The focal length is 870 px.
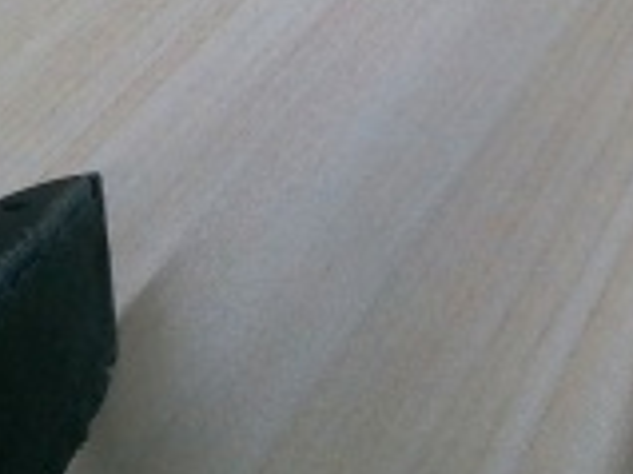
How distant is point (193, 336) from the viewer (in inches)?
4.21

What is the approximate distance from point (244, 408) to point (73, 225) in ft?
0.105

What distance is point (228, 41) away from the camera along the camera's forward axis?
0.124 m

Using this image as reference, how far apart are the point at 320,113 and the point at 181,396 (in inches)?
1.64

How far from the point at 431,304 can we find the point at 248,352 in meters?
0.023

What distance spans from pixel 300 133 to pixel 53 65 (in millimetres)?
37

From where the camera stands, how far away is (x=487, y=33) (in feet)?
0.400

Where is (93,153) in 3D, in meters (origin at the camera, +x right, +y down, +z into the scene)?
(-0.030, -0.011, 0.118)

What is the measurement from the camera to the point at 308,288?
10.8cm

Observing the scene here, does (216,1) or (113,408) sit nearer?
(113,408)

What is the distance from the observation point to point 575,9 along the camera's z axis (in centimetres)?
12.3

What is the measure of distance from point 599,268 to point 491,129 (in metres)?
0.024

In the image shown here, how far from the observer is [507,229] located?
110 mm

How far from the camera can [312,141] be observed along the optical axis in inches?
4.59

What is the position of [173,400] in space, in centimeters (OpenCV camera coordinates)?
(-1.6, 1.9, 10.4)

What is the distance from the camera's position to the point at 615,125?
11.5 centimetres

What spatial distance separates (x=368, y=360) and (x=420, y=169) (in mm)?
27

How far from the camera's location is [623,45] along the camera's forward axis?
0.120 m

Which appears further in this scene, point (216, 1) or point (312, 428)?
point (216, 1)

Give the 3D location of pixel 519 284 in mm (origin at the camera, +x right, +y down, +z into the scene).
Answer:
(25, 6, 107)
